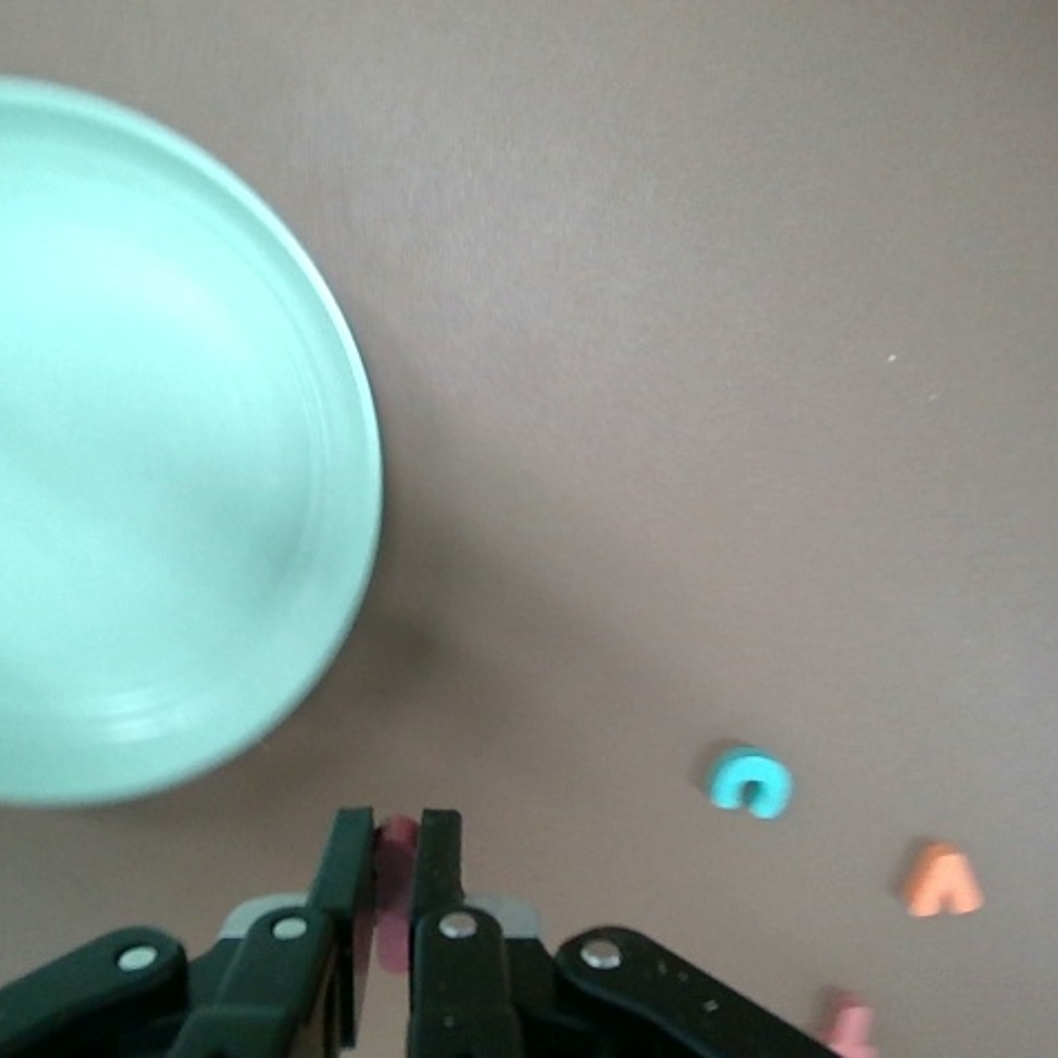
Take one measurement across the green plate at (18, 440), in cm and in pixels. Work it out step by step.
Actual span ≈ 19.8 cm
Edges: (57, 87), (57, 806)
Apparent span = 806 − 87 = 719 px
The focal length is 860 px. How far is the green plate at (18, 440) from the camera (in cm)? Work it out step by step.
Depth = focal length × actual span / apparent span = 860 × 19.8 / 719 = 23.7 cm
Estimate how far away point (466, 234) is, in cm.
25.2
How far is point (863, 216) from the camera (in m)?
0.256
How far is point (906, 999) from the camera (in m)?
0.315
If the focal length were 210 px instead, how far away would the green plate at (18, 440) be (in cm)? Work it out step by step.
Depth = focal length × actual span / apparent span = 210 × 19.8 / 719 = 5.8 cm
